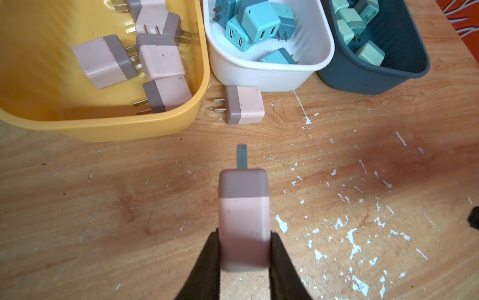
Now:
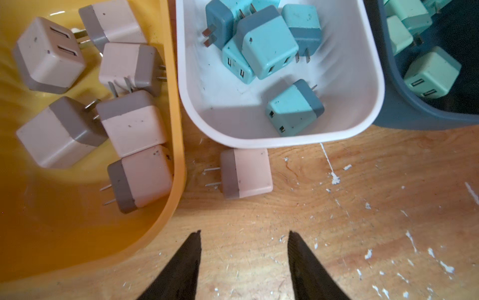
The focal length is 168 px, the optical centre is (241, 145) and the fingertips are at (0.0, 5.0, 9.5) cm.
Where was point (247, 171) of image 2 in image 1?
[246, 99]
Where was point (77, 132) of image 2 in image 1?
[120, 59]
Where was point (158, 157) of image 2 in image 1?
[182, 80]
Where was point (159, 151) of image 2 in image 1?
[183, 77]
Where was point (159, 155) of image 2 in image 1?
[183, 79]
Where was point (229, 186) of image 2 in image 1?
[233, 108]
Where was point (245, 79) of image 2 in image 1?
[242, 46]
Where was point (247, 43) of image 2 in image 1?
[246, 14]
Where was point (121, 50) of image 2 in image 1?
[154, 11]
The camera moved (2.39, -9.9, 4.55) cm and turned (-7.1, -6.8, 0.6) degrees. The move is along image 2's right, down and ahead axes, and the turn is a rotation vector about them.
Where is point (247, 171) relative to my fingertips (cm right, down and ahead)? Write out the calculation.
Same point in image 1: (246, 99)
Lens distortion: small
Without the rotation = (246, 99) rotated by (7.1, 6.8, -0.6) degrees = (266, 75)
Shift in y = 75 - 171 = -96 px
Pixels from centre = 75 - 145 = -70 px
Depth = (focal length · move down - pixels from centre · move ahead) / shift = (168 · (-9.9) - (-70) · 4.55) / (-96) = (-1663.2 - (-318.5)) / (-96) = -1344.7 / (-96) = 14.0 cm
Right of the camera = (x - centre x) · depth / focal length = (247 - 241) · 14.0 / 168 = 0.5 cm
Down from the camera = (y - centre y) · depth / focal length = (171 - 145) · 14.0 / 168 = 2.2 cm
Offset = (right, down, depth) - fingertips = (0.5, 2.2, 14.0) - (0.0, 5.0, 9.5) = (0.5, -2.8, 4.5) cm
Between the fingers? no
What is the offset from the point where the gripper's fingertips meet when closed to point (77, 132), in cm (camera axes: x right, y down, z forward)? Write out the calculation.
Same point in image 1: (120, 59)
Lens distortion: small, but non-square pixels can throw off triangulation
Depth by eye ≈ 13.8 cm
Right of the camera = (x - centre x) · depth / focal length = (77 - 241) · 13.8 / 168 = -13.5 cm
Down from the camera = (y - centre y) · depth / focal length = (132 - 145) · 13.8 / 168 = -1.1 cm
Offset = (right, down, depth) - fingertips = (-13.5, -1.1, 13.8) - (0.0, 5.0, 9.5) = (-13.5, -6.1, 4.3) cm
Between the fingers? no
